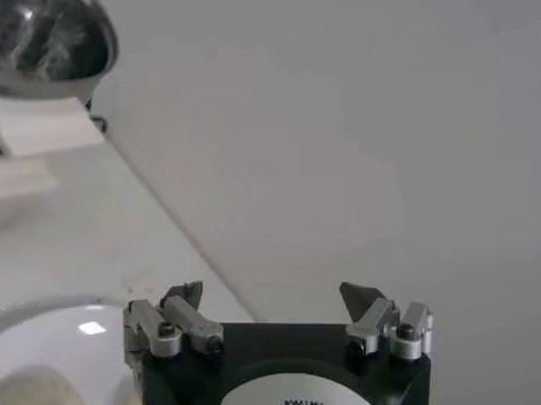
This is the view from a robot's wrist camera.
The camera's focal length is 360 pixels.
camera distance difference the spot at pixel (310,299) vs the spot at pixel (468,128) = 14.8 centimeters
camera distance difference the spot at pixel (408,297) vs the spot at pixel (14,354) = 16.0 centimeters
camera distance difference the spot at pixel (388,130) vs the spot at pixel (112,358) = 5.7 centimeters
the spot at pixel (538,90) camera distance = 35.9 centimeters
